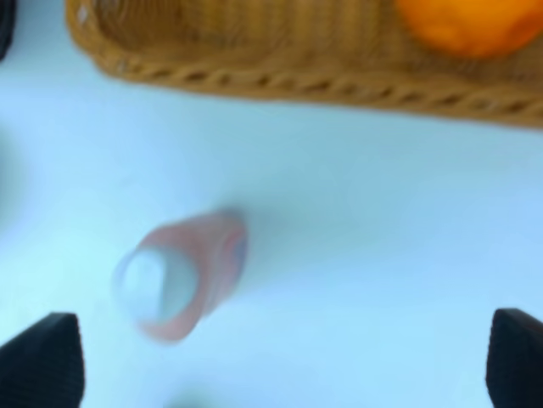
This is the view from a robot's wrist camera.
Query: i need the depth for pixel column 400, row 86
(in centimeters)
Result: 21.3 centimetres
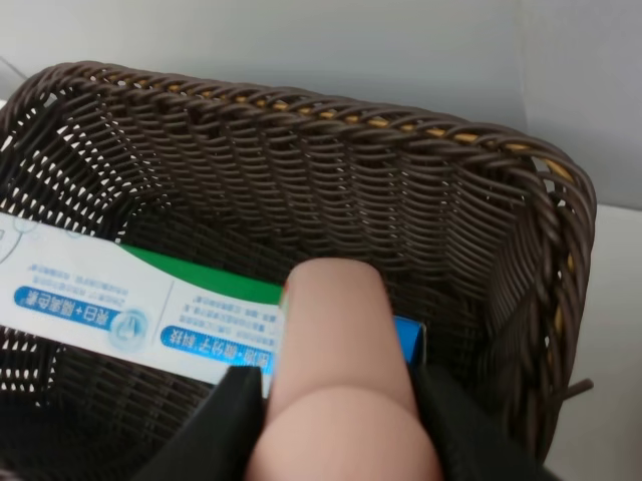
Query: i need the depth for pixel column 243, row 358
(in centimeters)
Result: 22.2 centimetres
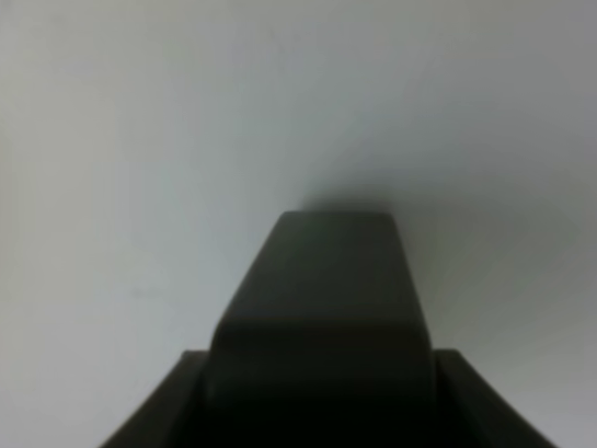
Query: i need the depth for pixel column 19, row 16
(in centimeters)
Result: 20.9 centimetres
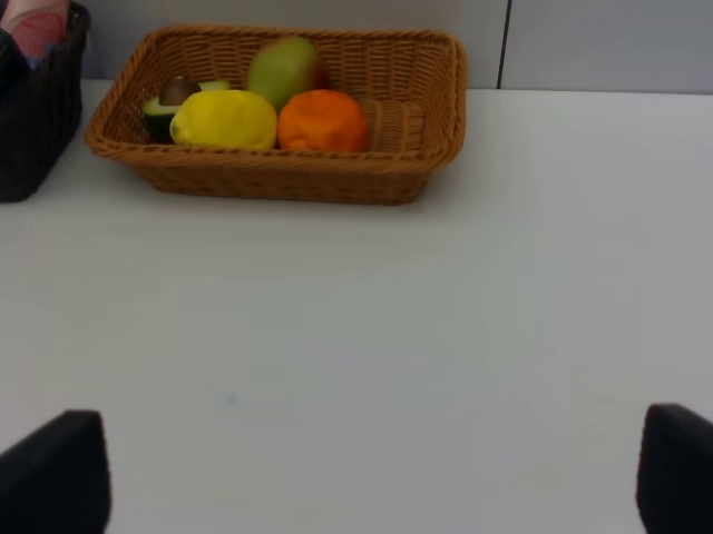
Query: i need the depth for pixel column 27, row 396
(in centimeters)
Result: 44.2 centimetres
